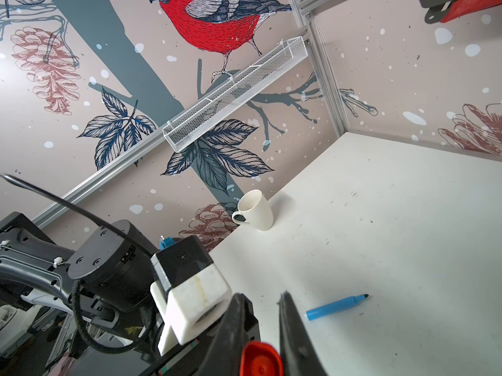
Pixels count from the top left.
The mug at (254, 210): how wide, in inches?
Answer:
Something like 4.2 inches.
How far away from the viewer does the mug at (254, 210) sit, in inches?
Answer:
Maybe 23.7 inches.
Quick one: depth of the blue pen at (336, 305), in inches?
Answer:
I'd estimate 15.9 inches.
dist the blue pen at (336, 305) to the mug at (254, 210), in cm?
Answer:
Close to 29.0 centimetres.
